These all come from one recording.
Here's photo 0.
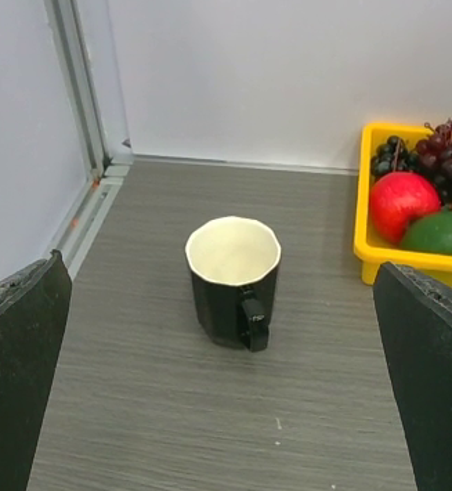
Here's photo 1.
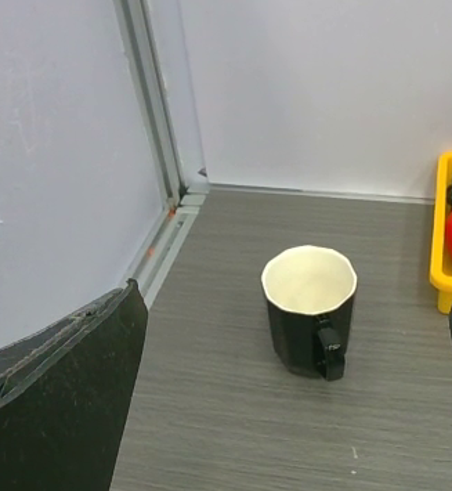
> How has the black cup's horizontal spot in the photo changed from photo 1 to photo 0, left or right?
left
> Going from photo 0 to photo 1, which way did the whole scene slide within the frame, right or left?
right
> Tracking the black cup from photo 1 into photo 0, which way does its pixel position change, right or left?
left
